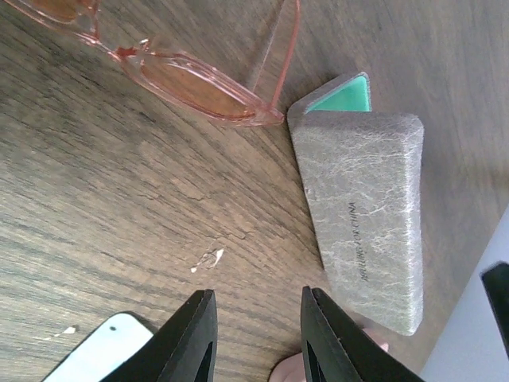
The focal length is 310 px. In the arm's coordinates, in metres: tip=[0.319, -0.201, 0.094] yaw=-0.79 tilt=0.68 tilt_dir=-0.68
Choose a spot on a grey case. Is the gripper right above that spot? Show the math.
Grey case: pixel (359, 157)
Where the gripper would land: (151, 215)
Offset right in the image ≈ 0.090 m
Offset up in the image ≈ 0.026 m
Image right, in the arm's axes = (cos(yaw), sin(yaw)) = (cos(-0.79), sin(-0.79)) = (0.704, -0.710)
Image up, in the arm's axes = (-sin(yaw), cos(yaw)) = (0.710, 0.704)
Move = offset right × image right + offset up × image up = 0.090 × (0.704, -0.710) + 0.026 × (0.710, 0.704) = (0.082, -0.046) m
Goal = tip + move = (0.319, -0.201) + (0.082, -0.046) = (0.401, -0.247) m
Length of the move = √(0.082² + (-0.046)²) = 0.094 m
Lined up (within 0.02 m)? 0.094 ≥ 0.02, so no
